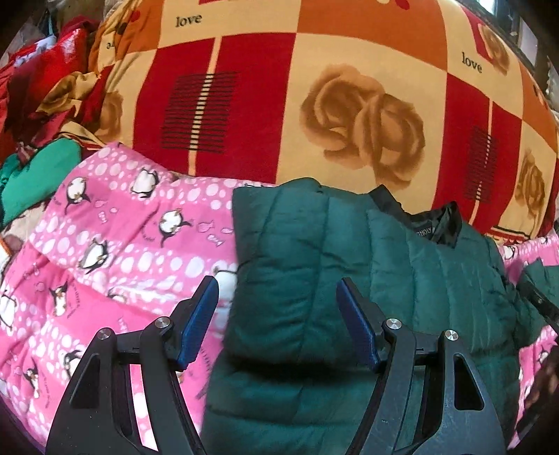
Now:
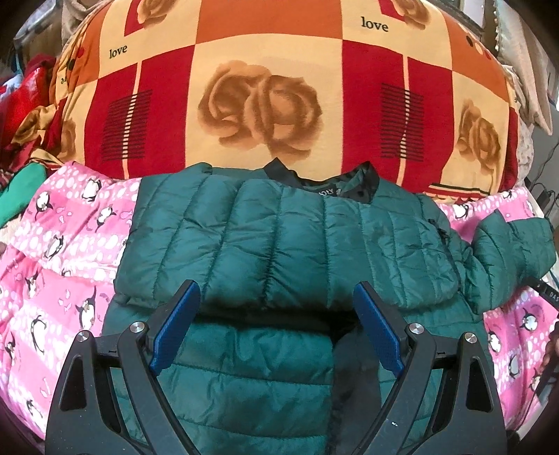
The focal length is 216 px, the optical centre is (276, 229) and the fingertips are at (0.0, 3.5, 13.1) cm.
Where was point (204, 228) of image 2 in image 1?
[349, 266]
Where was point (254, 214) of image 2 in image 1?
[394, 256]
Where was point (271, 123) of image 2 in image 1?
[380, 145]
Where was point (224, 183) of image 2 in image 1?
[355, 212]
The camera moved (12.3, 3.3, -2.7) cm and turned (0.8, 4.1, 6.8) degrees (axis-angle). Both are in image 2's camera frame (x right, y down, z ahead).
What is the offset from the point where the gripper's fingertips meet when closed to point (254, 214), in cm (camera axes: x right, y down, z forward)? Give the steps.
Match in image 1: (394, 256)
Lens distortion: too large to triangulate
Depth ≈ 21.7 cm
Right of the camera = (x - centre x) · depth / focal length = (254 - 276) · 21.7 / 216 = -2.2 cm
Down from the camera = (y - centre y) · depth / focal length = (214 - 229) · 21.7 / 216 = -1.5 cm
From the fingertips = (right, down, depth) - fingertips = (-2.2, -1.5, 21.7) - (0.0, 3.5, 13.1) = (-2.2, -5.0, 8.6) cm
Between the fingers? no
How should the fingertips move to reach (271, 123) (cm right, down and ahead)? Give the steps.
Match in image 1: (380, 145)
Lens distortion: too large to triangulate
Depth ≈ 30.9 cm
Right of the camera ≈ -0.8 cm
Down from the camera ≈ -16.6 cm
From the fingertips = (right, down, depth) - fingertips = (-0.8, -16.6, 30.9) - (0.0, 3.5, 13.1) = (-0.8, -20.1, 17.8) cm
Between the fingers? no
